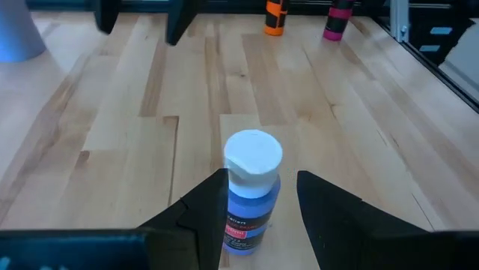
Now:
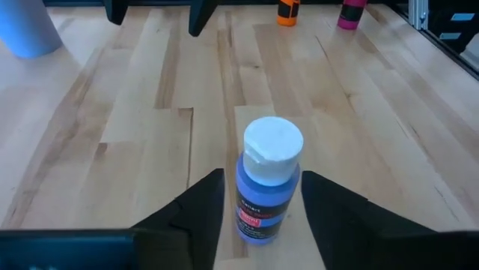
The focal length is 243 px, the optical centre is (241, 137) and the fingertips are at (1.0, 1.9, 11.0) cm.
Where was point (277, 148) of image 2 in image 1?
[258, 161]
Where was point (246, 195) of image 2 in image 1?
[229, 207]
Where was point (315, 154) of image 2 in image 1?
[298, 162]
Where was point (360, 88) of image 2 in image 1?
[343, 98]
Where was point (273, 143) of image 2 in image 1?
[254, 157]
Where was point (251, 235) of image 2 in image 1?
[237, 247]
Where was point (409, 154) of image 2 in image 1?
[388, 162]
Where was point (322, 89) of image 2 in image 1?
[307, 99]
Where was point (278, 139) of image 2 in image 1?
[258, 153]
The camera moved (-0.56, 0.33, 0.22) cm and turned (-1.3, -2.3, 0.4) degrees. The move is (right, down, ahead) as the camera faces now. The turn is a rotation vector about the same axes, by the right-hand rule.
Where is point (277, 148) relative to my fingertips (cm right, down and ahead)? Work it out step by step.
In image 1: (258, 161)
Lens distortion: small
Without the rotation = (258, 161) rotated by (1.3, 2.3, -0.4) degrees = (268, 155)
Disparity in x = 268 - 277 = -9 px, too small to triangulate
Depth by eye ≈ 10.4 cm
Right of the camera = (x - centre x) × depth / focal length = (277 - 241) × 10.4 / 243 = 1.5 cm
Down from the camera = (y - centre y) × depth / focal length = (148 - 137) × 10.4 / 243 = 0.5 cm
From the fingertips = (right, down, depth) - fingertips = (1.5, 0.5, 10.4) - (1.0, 1.9, 11.0) = (0.5, -1.4, -0.6) cm
Between the fingers? maybe
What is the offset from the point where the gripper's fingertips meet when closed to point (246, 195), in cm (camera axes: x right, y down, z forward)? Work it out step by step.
In image 1: (229, 207)
Lens distortion: small
Without the rotation = (229, 207) rotated by (1.3, 2.3, -0.4) degrees = (239, 201)
Disparity in x = 239 - 246 = -7 px, too small to triangulate
Depth by eye ≈ 12.3 cm
Right of the camera = (x - centre x) × depth / focal length = (246 - 241) × 12.3 / 243 = 0.3 cm
Down from the camera = (y - centre y) × depth / focal length = (195 - 137) × 12.3 / 243 = 2.9 cm
From the fingertips = (right, down, depth) - fingertips = (0.3, 2.9, 12.3) - (1.0, 1.9, 11.0) = (-0.7, 1.0, 1.3) cm
Between the fingers? maybe
